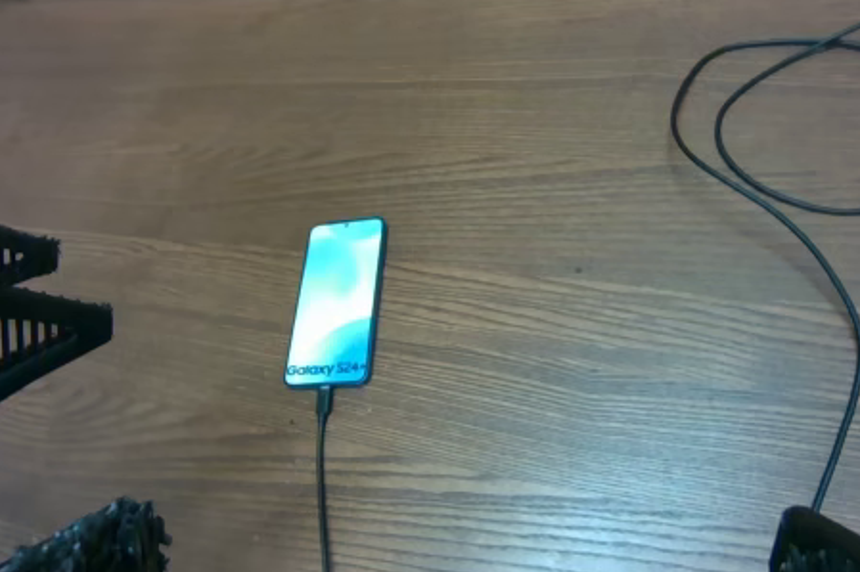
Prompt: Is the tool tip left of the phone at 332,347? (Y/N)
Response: N

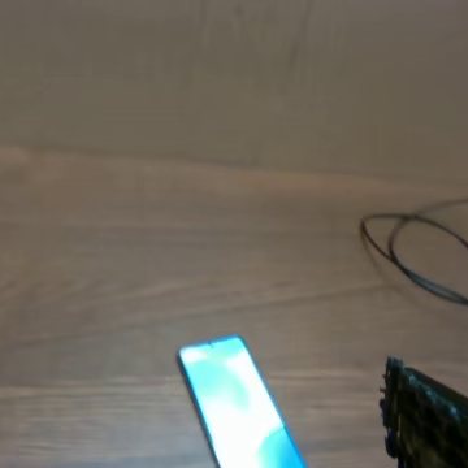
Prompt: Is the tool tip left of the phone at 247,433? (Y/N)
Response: Y

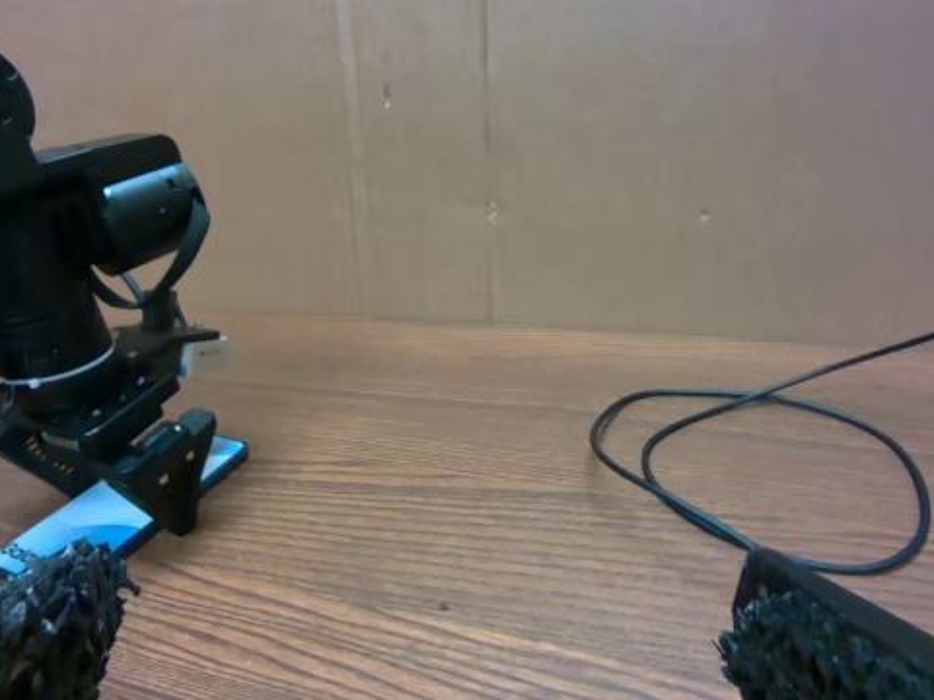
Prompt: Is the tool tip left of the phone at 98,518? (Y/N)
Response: N

